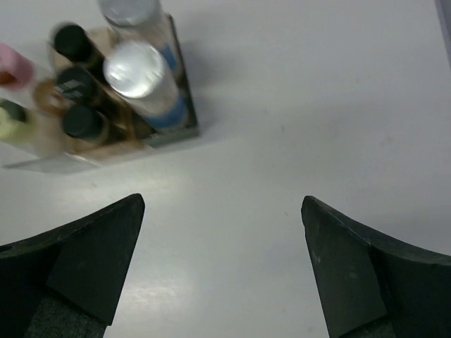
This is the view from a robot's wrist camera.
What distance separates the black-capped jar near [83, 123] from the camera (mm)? 299 millimetres
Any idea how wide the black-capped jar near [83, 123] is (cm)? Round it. 4 centimetres
